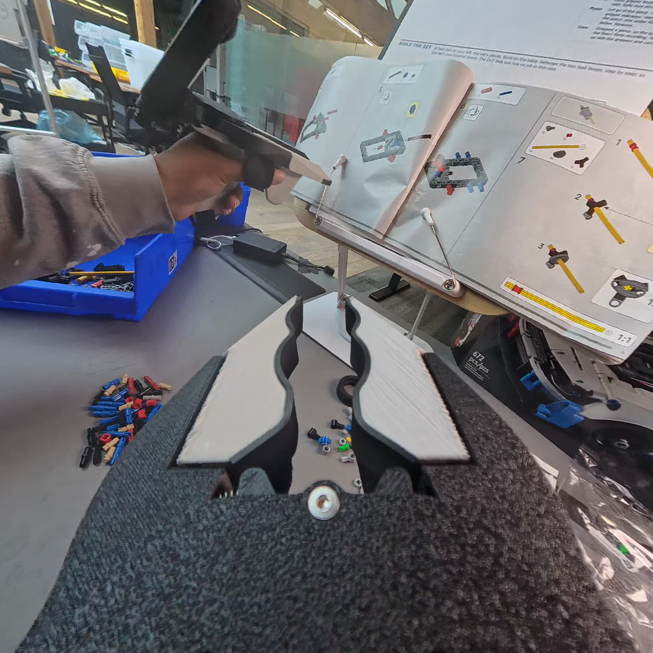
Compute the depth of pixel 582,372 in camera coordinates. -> 0.328m
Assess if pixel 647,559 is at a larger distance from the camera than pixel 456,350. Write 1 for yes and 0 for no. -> 0
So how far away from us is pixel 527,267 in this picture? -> 0.270m
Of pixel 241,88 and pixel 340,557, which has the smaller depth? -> Pixel 340,557
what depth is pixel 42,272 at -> 0.241m
